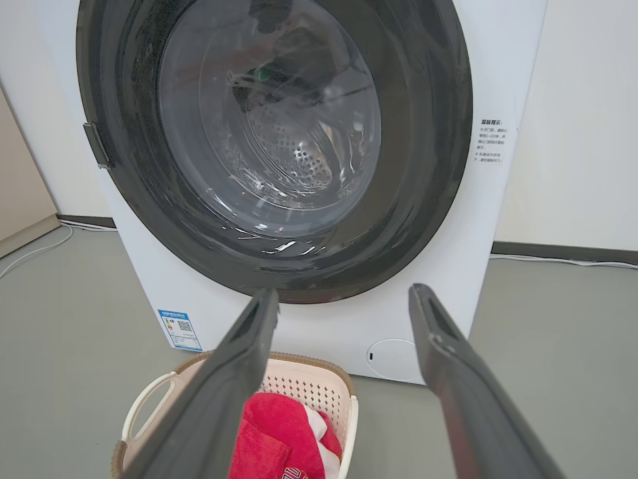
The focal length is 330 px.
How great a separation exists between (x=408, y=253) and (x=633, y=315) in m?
0.810

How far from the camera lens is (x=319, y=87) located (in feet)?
1.504

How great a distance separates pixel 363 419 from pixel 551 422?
355 mm

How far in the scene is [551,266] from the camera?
100.6 cm

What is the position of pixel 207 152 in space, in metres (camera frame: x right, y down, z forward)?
(-0.178, -0.139, 0.544)

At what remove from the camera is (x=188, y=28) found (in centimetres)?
43.1

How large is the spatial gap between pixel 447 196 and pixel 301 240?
23.3cm

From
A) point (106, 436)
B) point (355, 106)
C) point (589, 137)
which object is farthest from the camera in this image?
point (589, 137)

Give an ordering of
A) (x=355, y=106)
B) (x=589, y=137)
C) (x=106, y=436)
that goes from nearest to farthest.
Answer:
1. (x=355, y=106)
2. (x=106, y=436)
3. (x=589, y=137)

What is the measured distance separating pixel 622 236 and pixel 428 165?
99.2 cm

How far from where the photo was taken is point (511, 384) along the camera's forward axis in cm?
63.4

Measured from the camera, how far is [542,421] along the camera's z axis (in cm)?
55.5

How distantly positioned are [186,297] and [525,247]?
103.1 centimetres

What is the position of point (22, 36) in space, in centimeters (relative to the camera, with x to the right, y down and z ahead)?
(-102.2, -69.8, 118.1)

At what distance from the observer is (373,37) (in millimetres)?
354

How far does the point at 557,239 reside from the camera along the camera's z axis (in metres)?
1.008

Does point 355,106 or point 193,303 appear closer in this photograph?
point 355,106

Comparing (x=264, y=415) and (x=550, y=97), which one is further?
(x=550, y=97)

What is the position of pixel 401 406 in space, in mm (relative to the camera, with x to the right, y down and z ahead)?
(162, 331, 616)

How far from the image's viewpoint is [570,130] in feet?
2.816

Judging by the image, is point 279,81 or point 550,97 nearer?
point 279,81

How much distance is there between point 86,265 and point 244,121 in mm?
1027

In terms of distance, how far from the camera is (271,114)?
19.81 inches
